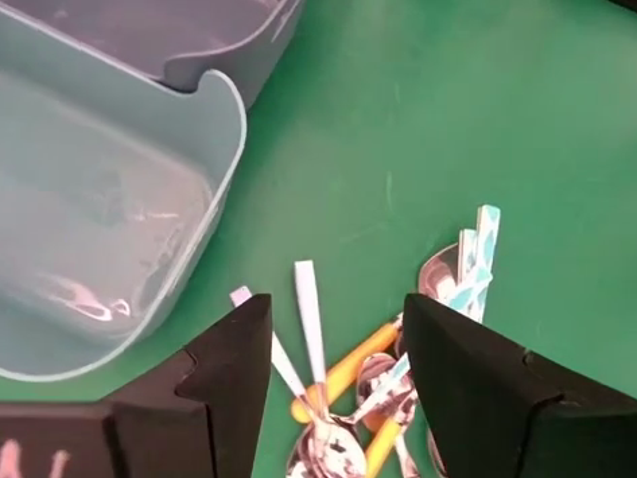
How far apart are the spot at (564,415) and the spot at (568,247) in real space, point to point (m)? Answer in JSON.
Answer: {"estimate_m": 0.369}
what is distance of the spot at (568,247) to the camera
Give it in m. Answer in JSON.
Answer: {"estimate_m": 0.375}
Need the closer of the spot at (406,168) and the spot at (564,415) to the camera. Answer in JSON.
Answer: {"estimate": "spot at (564,415)"}
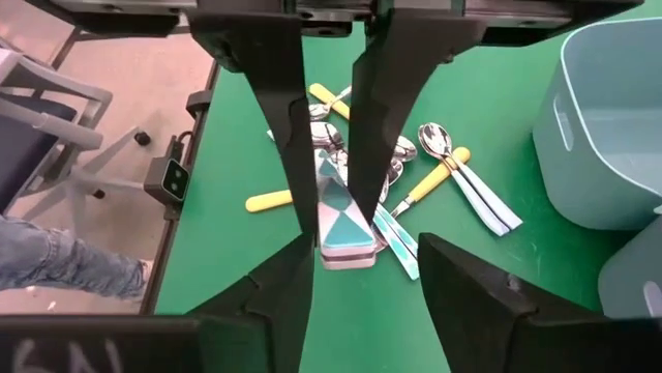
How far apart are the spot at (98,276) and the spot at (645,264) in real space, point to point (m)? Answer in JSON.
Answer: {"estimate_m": 1.196}
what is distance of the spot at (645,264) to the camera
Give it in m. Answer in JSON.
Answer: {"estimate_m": 0.239}
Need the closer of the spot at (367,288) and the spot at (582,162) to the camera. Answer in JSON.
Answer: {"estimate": "spot at (582,162)"}
